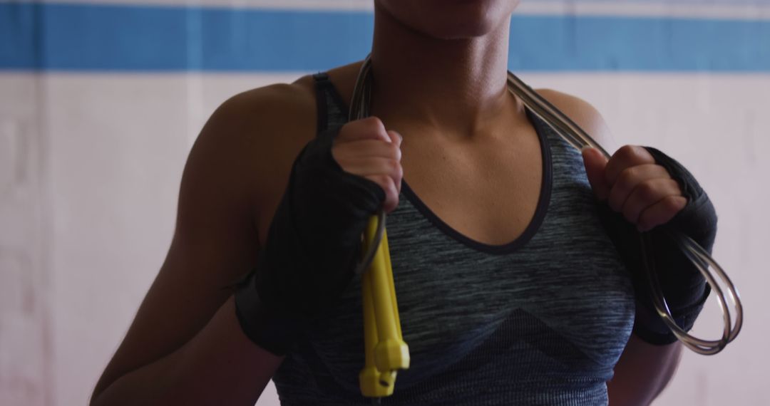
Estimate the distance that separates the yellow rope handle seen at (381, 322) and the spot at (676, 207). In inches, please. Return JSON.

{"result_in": 13.6}

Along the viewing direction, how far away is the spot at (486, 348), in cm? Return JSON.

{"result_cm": 122.1}

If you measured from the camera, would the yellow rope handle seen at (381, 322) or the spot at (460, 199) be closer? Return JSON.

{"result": "yellow rope handle seen at (381, 322)"}

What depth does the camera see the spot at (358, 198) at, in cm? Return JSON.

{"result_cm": 111.1}

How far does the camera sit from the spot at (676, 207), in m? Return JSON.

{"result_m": 1.248}

